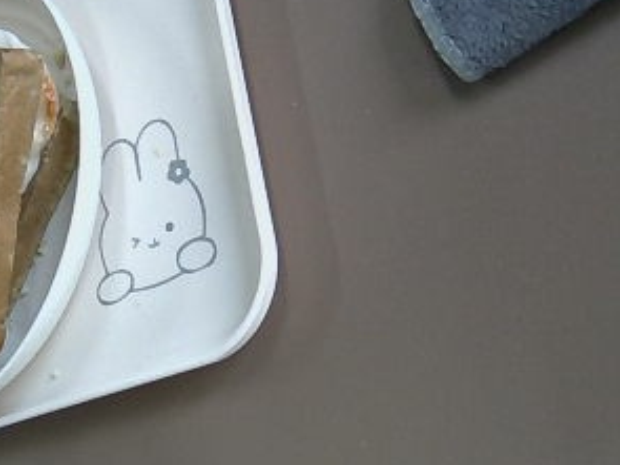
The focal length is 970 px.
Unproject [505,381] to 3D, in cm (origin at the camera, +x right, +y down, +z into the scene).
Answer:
(5.5, 4.3, 28.2)

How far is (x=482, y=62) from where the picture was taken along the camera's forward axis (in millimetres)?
290

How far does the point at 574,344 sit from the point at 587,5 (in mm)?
94

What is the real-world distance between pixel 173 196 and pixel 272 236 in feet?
0.176

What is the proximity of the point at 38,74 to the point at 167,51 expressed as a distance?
0.164 feet

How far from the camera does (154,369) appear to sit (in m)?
0.340

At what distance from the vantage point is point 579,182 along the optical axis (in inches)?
10.97

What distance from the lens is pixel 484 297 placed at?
0.947ft

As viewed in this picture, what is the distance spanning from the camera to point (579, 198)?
278mm

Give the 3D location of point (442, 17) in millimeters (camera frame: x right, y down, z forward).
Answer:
(39, -64, 296)

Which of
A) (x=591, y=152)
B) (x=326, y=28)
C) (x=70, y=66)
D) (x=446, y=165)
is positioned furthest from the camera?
(x=70, y=66)

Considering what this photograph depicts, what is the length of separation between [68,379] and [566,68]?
217 millimetres

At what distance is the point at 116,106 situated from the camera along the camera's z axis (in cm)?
38.2

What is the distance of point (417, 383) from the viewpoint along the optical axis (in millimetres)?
296

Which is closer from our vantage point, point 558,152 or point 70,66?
point 558,152

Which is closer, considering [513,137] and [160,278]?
[513,137]

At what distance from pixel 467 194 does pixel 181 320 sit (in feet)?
0.377

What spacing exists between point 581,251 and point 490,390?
47 millimetres

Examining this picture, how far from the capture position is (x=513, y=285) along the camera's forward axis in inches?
11.20

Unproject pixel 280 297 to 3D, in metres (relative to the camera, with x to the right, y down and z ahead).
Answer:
(-0.010, 0.022, 0.328)

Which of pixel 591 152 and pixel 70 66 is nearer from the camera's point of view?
pixel 591 152

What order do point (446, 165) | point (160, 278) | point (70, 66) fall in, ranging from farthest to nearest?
point (70, 66)
point (160, 278)
point (446, 165)

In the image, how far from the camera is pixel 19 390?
0.388 meters
